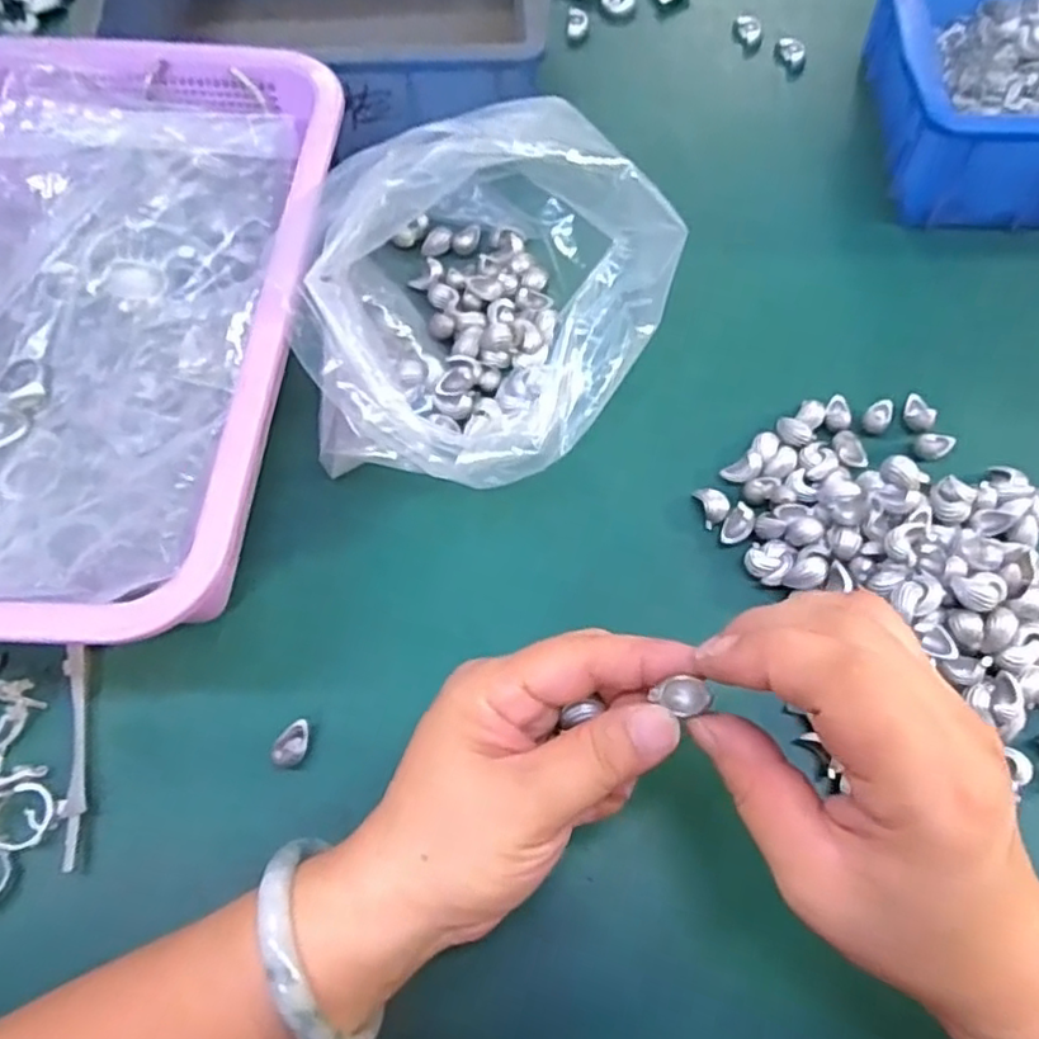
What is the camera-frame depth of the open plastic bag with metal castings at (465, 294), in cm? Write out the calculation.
Edge pixels: (300, 294), (669, 294)
Actual size parallel to the image plane ≈ 16.7 cm
Size in pixels = 669 - 300 = 369 px
Focal length ≈ 780 px
Distance from the camera = focal length * actual size / size in pixels = 780 * 16.7 / 369 = 35.3 cm
